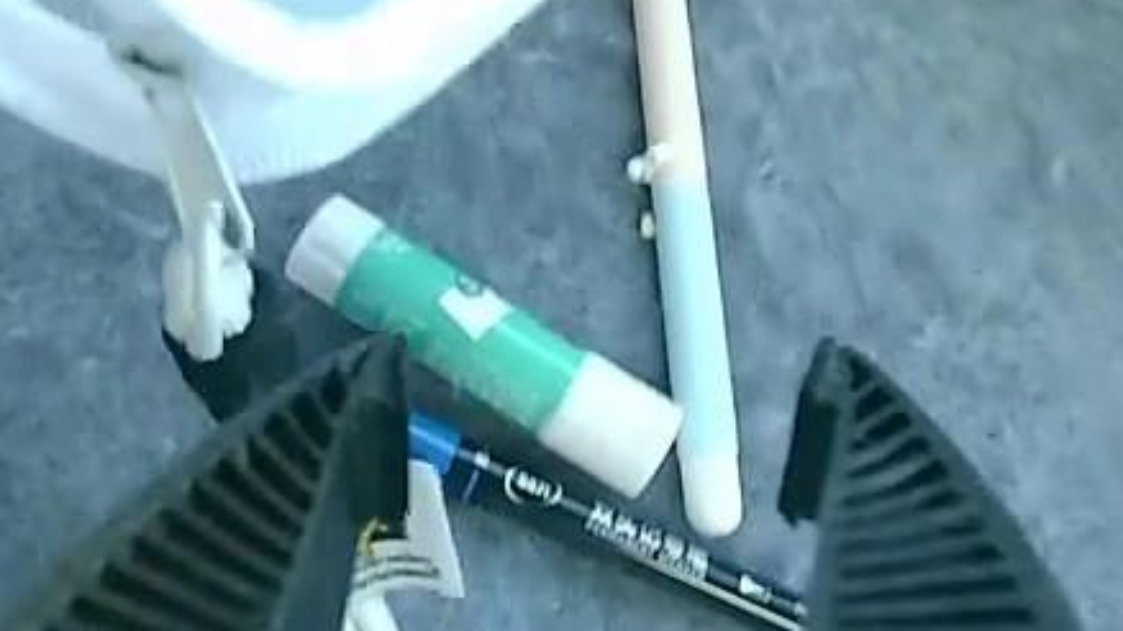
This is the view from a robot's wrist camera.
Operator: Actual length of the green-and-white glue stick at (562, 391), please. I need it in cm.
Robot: 8.0
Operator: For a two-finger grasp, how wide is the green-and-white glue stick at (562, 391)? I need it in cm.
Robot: 1.7
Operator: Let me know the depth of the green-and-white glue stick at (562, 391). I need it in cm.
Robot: 21.5
